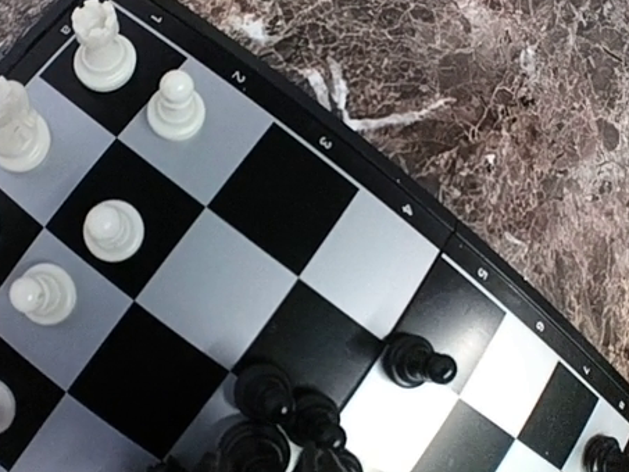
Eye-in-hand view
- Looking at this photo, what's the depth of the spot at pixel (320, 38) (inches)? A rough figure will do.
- 6 in
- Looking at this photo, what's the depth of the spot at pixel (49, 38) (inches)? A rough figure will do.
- 5 in
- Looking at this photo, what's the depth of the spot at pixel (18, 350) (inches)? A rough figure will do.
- 4 in
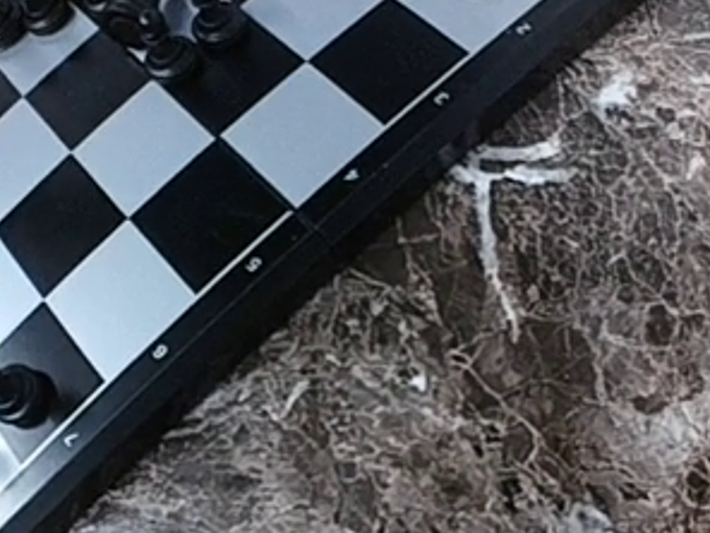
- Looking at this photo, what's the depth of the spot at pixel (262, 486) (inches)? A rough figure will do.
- 8 in
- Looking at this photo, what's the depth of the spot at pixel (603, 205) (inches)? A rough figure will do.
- 8 in
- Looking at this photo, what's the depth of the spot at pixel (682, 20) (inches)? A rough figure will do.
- 9 in
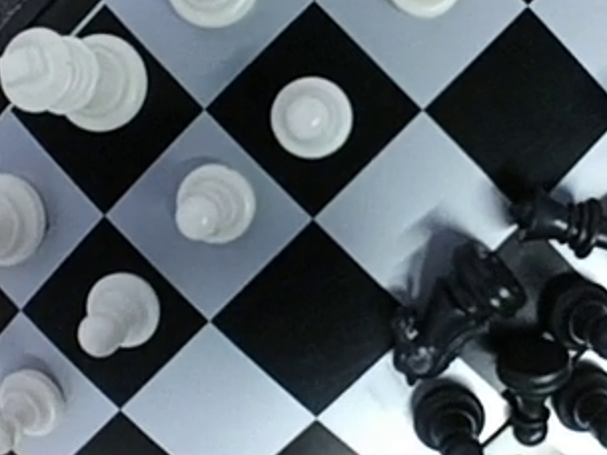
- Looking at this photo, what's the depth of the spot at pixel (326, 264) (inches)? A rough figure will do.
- 6 in
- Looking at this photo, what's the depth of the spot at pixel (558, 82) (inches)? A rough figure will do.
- 5 in
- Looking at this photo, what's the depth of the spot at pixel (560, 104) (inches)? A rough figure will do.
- 5 in
